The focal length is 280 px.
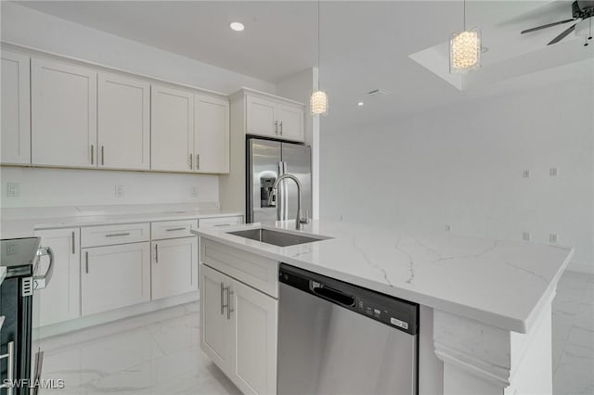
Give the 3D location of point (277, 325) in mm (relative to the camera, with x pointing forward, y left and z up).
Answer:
(1262, 85, -573)

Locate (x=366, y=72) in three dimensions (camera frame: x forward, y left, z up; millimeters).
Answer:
(3809, -930, 1679)

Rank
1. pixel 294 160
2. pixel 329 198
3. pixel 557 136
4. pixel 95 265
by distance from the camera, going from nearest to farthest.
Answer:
pixel 95 265 < pixel 294 160 < pixel 557 136 < pixel 329 198

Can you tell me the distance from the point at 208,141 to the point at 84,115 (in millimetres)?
1181

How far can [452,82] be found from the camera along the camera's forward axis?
4293mm

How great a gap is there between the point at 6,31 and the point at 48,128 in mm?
921

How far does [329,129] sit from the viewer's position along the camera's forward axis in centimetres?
742

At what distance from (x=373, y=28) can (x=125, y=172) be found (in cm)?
294

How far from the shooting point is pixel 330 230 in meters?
1.79

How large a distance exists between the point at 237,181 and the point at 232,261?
6.53 feet

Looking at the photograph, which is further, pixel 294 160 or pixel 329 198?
pixel 329 198

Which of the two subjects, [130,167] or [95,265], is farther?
[130,167]

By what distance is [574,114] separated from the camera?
163 inches

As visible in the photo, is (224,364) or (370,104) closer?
(224,364)

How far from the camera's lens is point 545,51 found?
12.3ft

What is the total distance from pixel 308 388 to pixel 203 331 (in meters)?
0.99

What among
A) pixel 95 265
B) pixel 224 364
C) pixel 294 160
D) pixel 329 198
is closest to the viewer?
pixel 224 364

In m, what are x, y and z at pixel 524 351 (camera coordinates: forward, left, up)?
(0.71, -0.57, -0.39)

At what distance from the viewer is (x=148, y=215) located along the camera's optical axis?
2.86 metres

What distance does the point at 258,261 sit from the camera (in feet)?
4.45

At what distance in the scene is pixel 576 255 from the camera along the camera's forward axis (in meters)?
4.21

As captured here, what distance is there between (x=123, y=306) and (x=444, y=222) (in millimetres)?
5366

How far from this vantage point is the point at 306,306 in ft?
3.67
